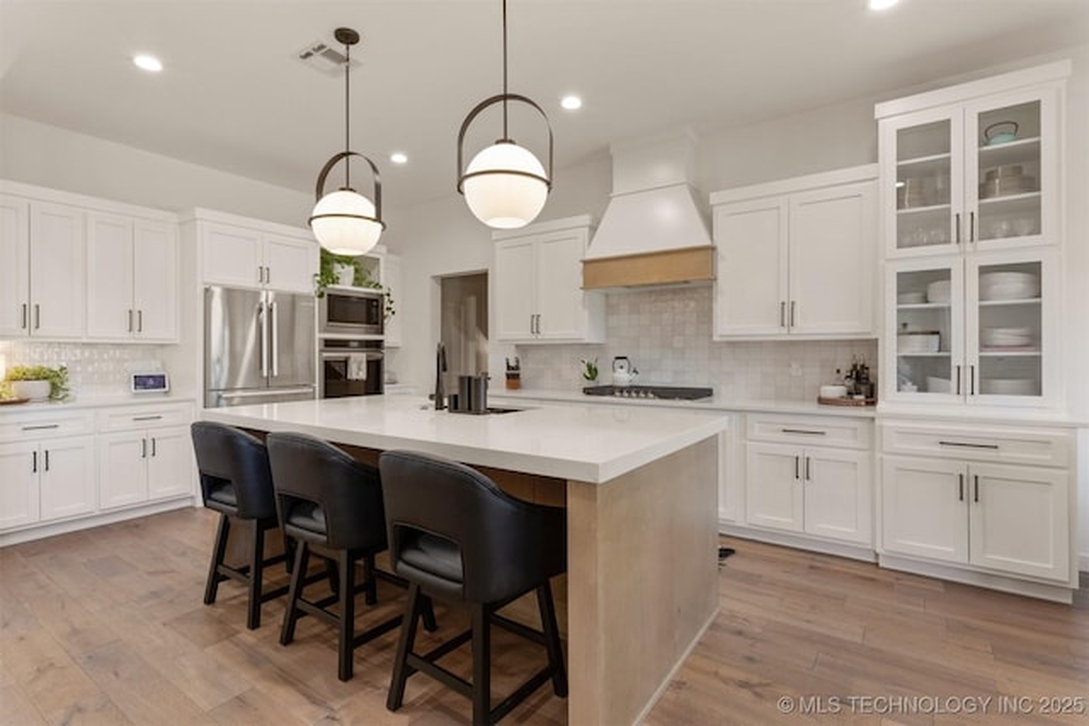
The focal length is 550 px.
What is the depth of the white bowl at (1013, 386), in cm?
286.1
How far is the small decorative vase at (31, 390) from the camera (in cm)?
373.1
